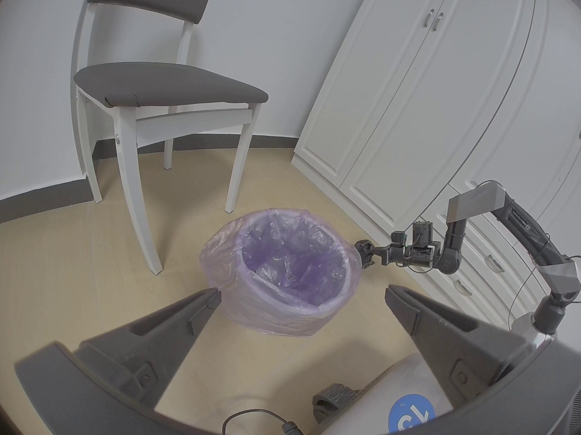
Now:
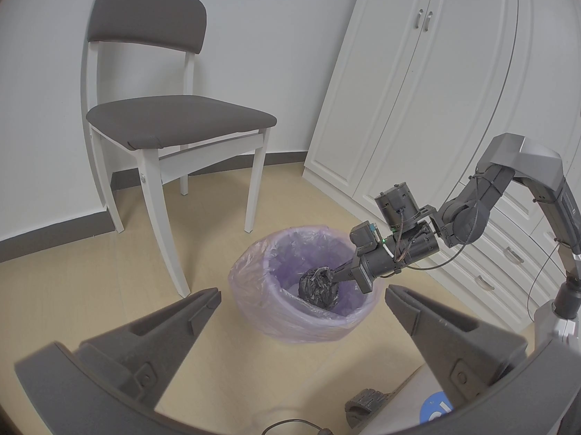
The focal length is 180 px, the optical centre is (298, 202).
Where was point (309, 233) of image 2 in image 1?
[289, 216]
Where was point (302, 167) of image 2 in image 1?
[291, 153]
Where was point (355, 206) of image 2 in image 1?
[340, 197]
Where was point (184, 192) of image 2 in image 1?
[167, 166]
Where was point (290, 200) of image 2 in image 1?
[275, 184]
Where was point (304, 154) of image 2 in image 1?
[294, 140]
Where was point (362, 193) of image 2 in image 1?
[349, 185]
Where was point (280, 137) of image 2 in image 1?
[272, 121]
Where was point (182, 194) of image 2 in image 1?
[165, 168]
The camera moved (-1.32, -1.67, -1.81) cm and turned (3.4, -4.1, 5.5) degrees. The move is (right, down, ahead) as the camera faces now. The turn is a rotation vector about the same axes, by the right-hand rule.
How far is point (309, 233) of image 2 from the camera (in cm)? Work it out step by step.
Match in image 1: (289, 216)
Lens distortion: small
Corrected for the turn = (289, 216) rotated by (-3.4, 4.1, -5.5) degrees = (304, 227)
Disparity in y = 227 - 233 = -6 px, too small to triangulate
Estimated depth ~ 41.8 cm
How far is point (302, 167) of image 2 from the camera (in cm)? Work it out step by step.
Match in image 1: (291, 153)
Lens distortion: small
Corrected for the turn = (291, 153) rotated by (-3.4, 4.1, -5.5) degrees = (300, 165)
Disparity in x = 300 - 302 = -2 px, too small to triangulate
Estimated depth ~ 137.7 cm
